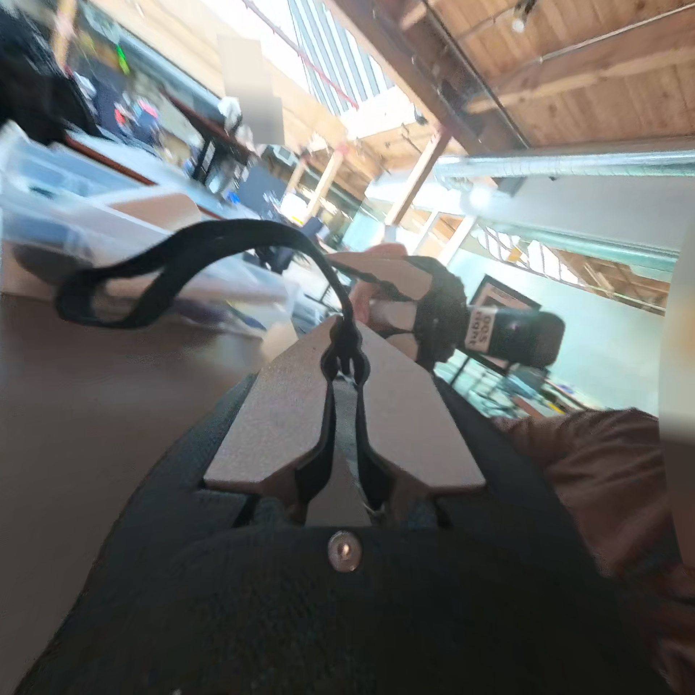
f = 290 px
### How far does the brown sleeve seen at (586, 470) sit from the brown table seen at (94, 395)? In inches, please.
20.1 inches

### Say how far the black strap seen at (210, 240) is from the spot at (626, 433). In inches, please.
19.2 inches

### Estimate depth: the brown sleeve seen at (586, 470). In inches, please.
14.0 inches

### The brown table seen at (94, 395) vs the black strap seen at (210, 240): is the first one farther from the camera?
yes

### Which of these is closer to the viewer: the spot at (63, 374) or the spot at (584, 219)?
the spot at (63, 374)

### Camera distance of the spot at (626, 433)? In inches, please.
14.1 inches

